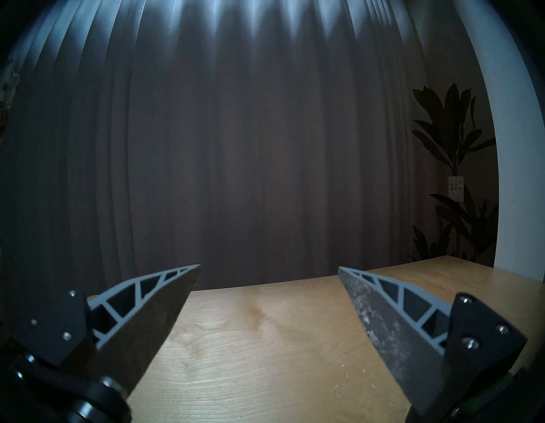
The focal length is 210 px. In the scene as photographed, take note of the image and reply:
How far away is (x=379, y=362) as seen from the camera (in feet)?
0.89

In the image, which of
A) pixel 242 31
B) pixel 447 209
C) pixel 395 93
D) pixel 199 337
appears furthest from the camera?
pixel 395 93

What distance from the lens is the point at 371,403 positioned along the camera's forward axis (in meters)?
0.20

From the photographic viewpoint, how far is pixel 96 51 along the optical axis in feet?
2.91

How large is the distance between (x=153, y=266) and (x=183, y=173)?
1.618 ft

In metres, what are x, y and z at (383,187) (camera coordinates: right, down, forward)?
(0.650, -0.129, 1.141)

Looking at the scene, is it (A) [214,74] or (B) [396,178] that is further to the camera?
(B) [396,178]

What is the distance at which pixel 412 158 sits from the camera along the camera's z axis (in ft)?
3.82

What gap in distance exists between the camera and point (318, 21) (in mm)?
1041

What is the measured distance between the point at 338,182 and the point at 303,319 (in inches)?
33.51

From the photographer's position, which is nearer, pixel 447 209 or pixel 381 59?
pixel 447 209

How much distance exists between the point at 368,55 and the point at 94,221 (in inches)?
70.41

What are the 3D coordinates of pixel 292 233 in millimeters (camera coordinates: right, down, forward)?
(125, 123, 1111)

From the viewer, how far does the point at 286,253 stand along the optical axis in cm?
111.6

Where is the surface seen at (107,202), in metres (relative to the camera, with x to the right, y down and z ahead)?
(-0.804, -0.043, 0.941)

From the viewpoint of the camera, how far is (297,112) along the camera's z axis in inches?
41.86

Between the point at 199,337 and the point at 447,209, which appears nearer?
the point at 199,337

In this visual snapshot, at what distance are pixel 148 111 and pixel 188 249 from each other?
73.0cm

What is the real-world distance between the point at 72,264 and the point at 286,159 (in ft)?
4.20

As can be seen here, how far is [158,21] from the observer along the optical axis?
0.94 metres

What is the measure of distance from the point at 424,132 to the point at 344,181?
64.0 centimetres

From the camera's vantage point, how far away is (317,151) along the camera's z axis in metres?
1.07

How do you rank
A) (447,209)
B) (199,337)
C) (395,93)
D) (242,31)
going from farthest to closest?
(395,93)
(242,31)
(447,209)
(199,337)
